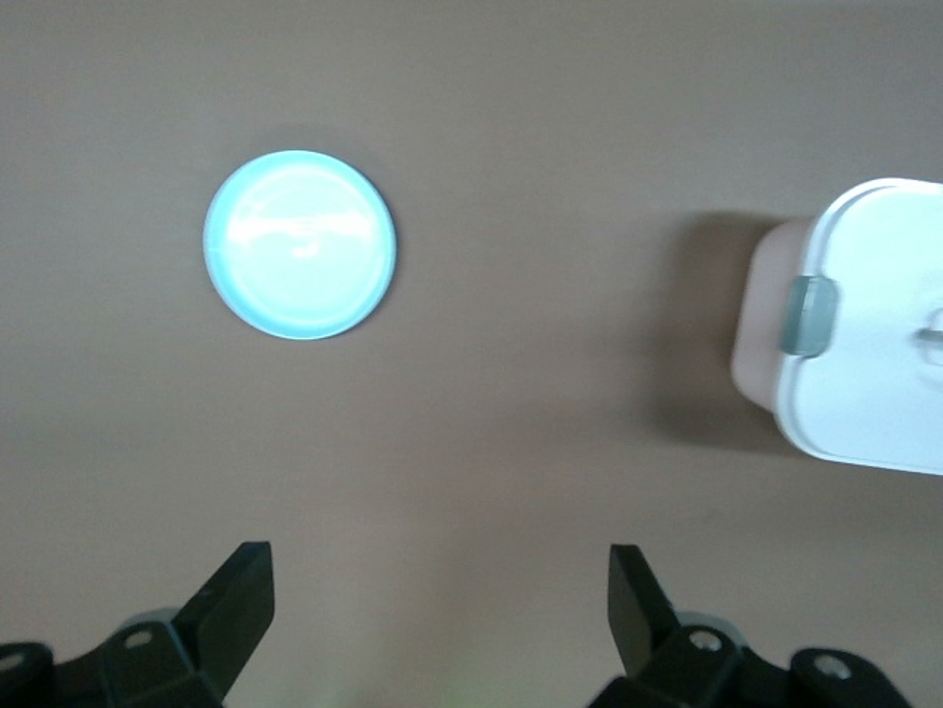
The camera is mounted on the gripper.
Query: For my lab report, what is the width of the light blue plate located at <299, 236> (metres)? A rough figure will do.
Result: I'd estimate 0.19m.
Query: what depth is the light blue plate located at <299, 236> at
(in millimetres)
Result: 574mm from the camera.
